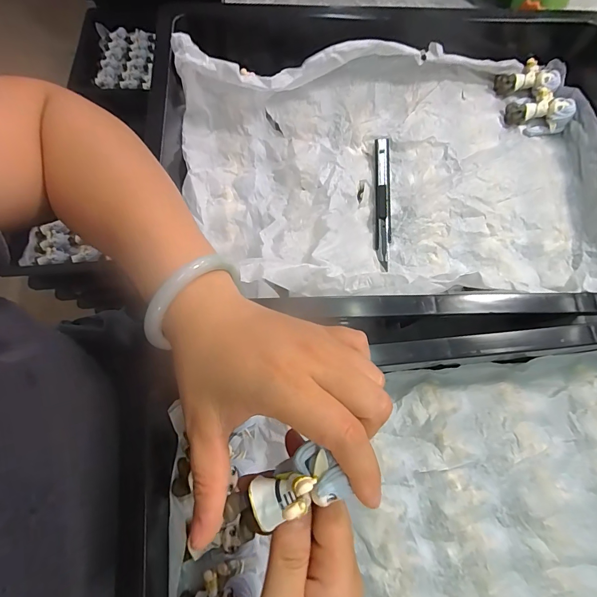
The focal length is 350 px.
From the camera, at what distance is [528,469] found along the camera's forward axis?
290mm

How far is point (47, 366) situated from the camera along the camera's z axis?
191 millimetres

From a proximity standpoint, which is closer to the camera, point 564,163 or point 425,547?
point 425,547

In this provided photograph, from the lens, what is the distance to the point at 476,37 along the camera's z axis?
0.365 m

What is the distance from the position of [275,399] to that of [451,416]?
216 millimetres

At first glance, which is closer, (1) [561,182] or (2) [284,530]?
(2) [284,530]

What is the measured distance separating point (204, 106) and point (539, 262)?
0.360m

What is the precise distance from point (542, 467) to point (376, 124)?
35.2 centimetres

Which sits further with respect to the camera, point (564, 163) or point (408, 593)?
point (564, 163)

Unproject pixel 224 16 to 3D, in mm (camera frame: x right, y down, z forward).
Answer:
(-73, -277, 343)

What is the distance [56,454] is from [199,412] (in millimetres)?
88

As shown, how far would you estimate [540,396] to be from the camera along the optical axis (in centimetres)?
30.3

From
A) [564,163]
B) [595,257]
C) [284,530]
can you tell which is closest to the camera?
[284,530]

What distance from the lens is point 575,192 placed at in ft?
1.166

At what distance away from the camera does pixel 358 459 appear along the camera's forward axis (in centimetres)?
14.2

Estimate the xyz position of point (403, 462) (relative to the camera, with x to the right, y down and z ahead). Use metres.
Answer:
(0.086, 0.134, 0.286)

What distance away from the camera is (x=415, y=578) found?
0.865 feet

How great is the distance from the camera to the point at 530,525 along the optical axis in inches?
11.04

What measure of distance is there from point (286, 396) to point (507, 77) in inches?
16.89

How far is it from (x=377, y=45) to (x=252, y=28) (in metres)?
0.134

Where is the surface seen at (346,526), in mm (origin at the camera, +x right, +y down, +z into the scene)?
(23, 109, 167)

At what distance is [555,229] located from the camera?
13.58 inches

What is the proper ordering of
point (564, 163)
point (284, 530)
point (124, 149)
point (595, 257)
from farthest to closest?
point (564, 163), point (595, 257), point (124, 149), point (284, 530)
